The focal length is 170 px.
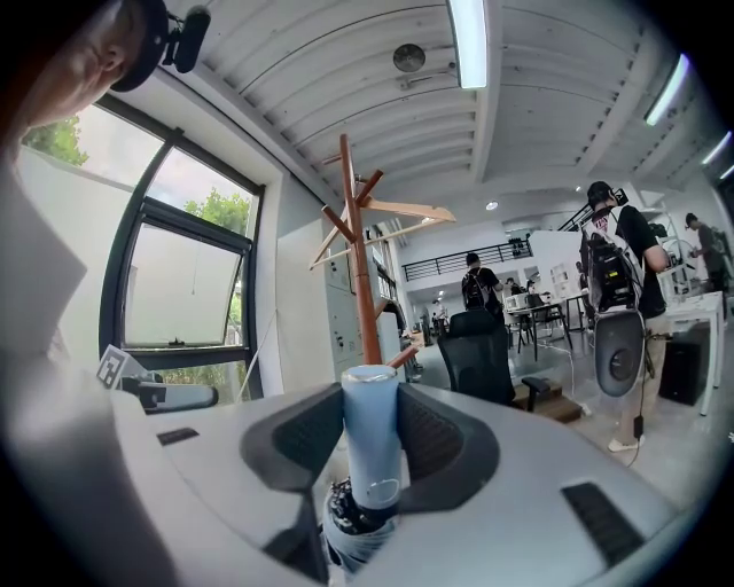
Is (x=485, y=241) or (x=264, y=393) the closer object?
(x=264, y=393)

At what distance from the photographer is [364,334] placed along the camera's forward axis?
1.072 feet

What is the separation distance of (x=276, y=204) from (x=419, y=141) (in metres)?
1.53

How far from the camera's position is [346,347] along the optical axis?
1.03 metres

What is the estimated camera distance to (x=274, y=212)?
3.984ft

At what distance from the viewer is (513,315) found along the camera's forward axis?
8.576ft

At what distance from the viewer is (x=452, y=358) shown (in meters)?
1.13

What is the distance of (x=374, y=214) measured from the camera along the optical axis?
2.29 meters

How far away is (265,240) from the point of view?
47.39 inches

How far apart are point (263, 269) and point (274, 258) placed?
141 millimetres

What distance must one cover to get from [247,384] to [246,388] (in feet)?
0.15

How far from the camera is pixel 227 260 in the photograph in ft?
3.65

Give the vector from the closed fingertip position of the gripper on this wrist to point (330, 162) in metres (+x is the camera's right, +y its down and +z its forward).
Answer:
(-0.118, -0.493, 0.364)

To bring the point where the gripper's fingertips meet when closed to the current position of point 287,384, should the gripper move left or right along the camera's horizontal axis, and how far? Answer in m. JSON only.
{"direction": "left", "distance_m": 0.512}

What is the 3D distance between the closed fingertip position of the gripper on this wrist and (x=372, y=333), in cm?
21.9

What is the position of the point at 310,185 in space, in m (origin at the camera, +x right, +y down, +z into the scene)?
(-0.634, -1.209, 1.611)

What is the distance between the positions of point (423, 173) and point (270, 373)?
8.539 ft

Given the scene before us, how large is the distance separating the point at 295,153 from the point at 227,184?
27.18 inches

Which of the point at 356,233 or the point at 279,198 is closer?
the point at 356,233

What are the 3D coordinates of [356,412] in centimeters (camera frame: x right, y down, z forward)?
(-0.8, 7.1, 9.6)

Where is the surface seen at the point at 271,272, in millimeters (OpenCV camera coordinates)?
(-696, -181, 1124)

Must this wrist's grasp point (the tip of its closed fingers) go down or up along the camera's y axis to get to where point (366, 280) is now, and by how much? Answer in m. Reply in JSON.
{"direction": "up", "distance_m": 0.088}

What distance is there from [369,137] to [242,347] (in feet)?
6.97

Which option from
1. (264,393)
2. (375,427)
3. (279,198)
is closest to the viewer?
(375,427)

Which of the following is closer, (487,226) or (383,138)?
(383,138)

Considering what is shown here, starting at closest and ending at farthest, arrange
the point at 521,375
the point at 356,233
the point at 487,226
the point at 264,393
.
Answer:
the point at 356,233 < the point at 264,393 < the point at 521,375 < the point at 487,226

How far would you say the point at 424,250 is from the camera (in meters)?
6.29
